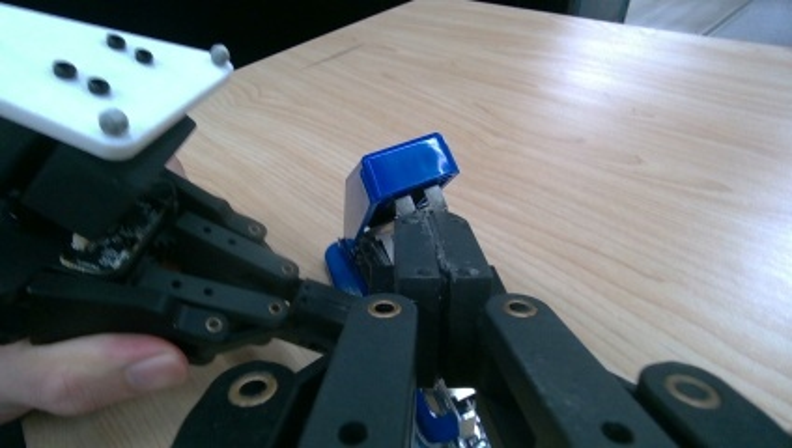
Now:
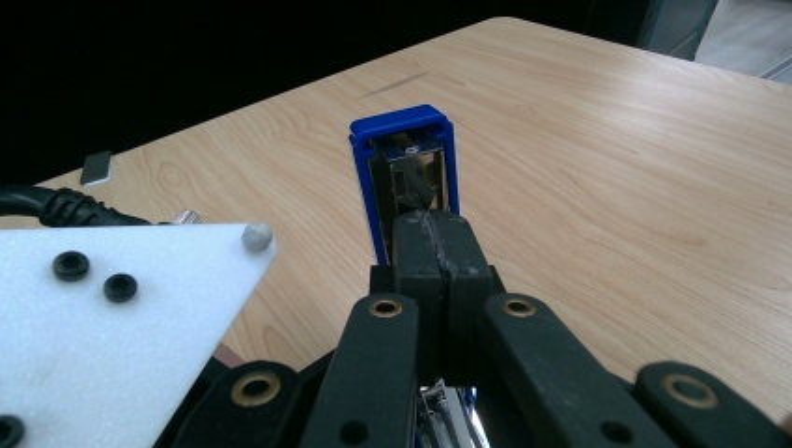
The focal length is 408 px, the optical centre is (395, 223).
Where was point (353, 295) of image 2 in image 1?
[306, 205]
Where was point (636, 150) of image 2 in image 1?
[536, 84]
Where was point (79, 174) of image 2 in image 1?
hidden
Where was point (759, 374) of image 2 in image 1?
[612, 214]
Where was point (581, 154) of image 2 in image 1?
[493, 91]
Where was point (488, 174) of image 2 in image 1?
[416, 112]
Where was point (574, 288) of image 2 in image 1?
[482, 180]
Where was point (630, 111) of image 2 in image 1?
[534, 57]
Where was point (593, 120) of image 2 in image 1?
[503, 67]
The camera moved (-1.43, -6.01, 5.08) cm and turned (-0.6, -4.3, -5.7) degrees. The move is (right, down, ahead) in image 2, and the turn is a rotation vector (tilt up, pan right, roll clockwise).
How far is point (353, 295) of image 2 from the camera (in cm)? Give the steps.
In image 1: (306, 205)
Lens distortion: small
Corrected for the turn = (306, 205) rotated by (0.6, 4.3, 5.7) degrees = (340, 194)
Disparity in y = 194 - 295 = -101 px
Pixels from centre = 194 - 223 = -29 px
Depth = (focal length × move down - pixels from centre × move ahead) / disparity = (408 × (-6.01) - (-29) × 5.08) / (-101) = (-2452.08 - (-147.32)) / (-101) = -2304.76 / (-101) = 22.8 cm
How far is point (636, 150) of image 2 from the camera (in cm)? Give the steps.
In image 1: (536, 84)
Lens distortion: small
Corrected for the turn = (536, 84) rotated by (0.6, 4.3, 5.7) degrees = (586, 92)
Disparity in y = 92 - 150 = -58 px
Pixels from centre = 92 - 223 = -131 px
Depth = (focal length × move down - pixels from centre × move ahead) / disparity = (408 × (-6.01) - (-131) × 5.08) / (-58) = (-2452.08 - (-665.48)) / (-58) = -1786.6 / (-58) = 30.8 cm
